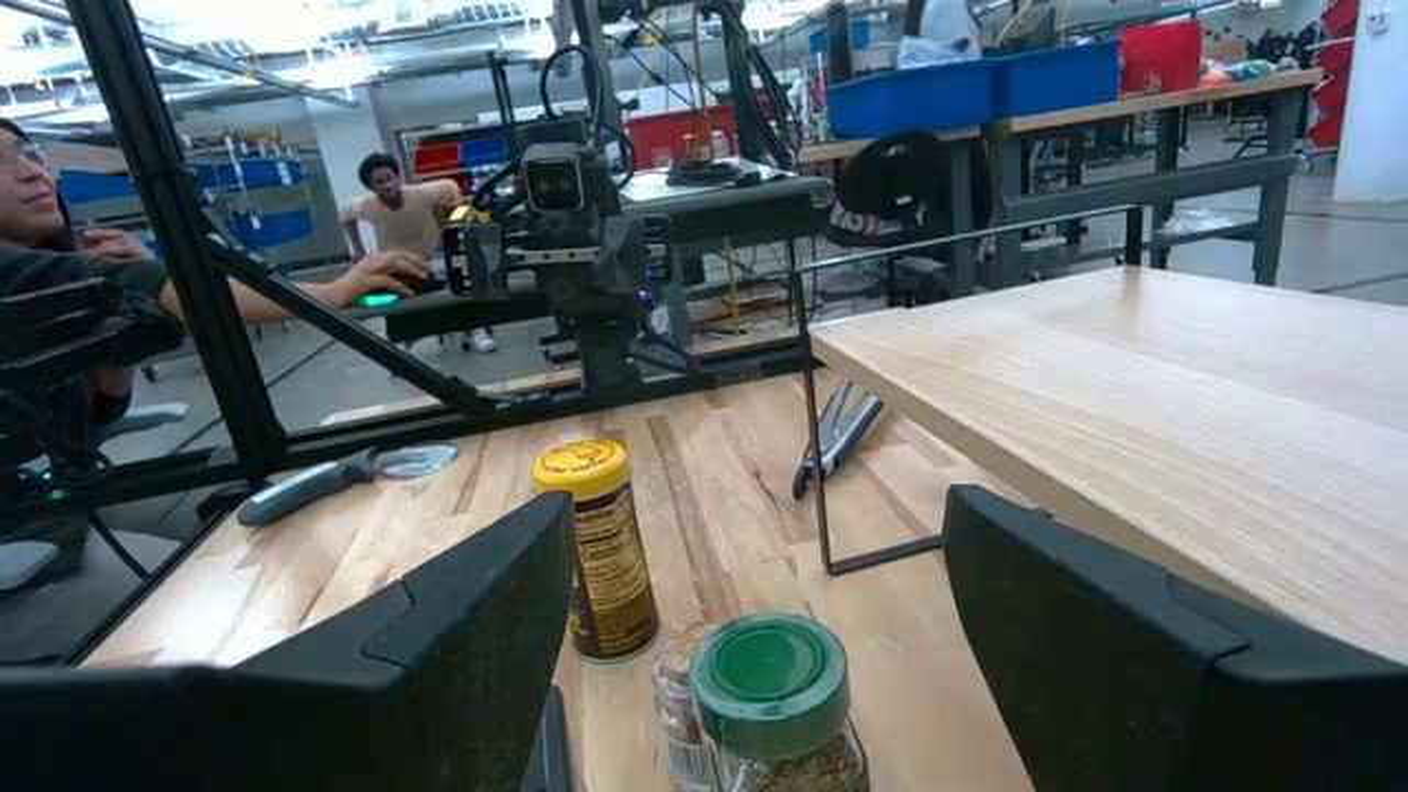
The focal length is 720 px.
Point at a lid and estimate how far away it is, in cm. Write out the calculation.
Pixel: (771, 685)
Edges: (691, 686), (848, 686)
Size in the image = 848 − 691 = 157 px
Actual size ≈ 4.2 cm
Depth = focal length × actual size ÷ size in the image = 720 × 4.2 ÷ 157 = 19.3 cm
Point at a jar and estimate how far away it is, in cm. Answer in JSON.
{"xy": [672, 683], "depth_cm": 27.8}
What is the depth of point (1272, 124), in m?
3.03
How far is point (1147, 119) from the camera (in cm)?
308.2
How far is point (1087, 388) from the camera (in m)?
0.25
